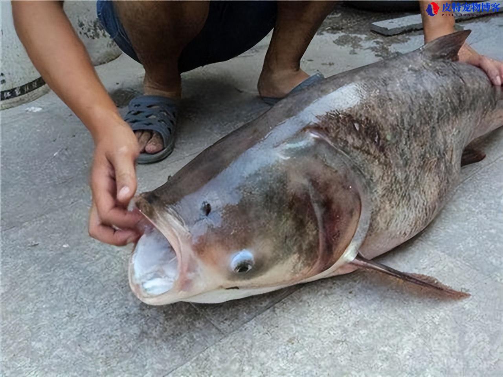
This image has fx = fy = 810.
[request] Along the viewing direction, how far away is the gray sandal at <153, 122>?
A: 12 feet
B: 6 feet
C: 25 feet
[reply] B
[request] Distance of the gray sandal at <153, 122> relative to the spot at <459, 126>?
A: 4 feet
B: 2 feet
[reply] B
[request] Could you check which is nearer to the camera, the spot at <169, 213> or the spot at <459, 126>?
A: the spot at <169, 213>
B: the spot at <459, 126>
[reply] A
